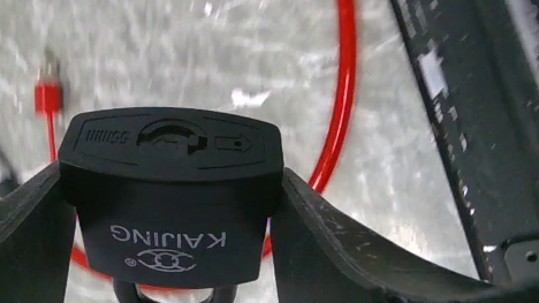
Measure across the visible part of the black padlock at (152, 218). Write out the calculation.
Physical size ≈ 5.0 cm
Endpoints: (78, 218), (267, 218)
Apparent size = 267 − 78 = 189 px
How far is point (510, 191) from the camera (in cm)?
31.7
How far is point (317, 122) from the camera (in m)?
0.375
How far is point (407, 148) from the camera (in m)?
0.347
